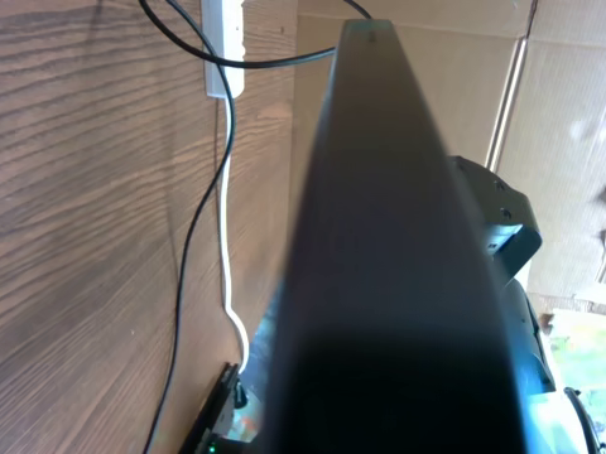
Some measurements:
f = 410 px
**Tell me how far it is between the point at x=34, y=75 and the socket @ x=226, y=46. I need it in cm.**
Approximately 22.8 centimeters

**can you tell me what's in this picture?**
a big blurry black object fills the middle of the view, with a brown wood-grain surface, black and white cables and part of a white power strip on the left, and cardboard and some black equipment on the right.

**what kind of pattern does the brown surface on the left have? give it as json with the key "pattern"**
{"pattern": "wood grain"}

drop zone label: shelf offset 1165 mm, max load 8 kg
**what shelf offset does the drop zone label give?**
the label gives a shelf offset of 1165 mm.

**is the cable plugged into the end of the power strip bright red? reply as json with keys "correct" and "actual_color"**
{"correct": false, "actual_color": "white"}

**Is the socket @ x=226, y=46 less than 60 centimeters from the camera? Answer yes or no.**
Yes

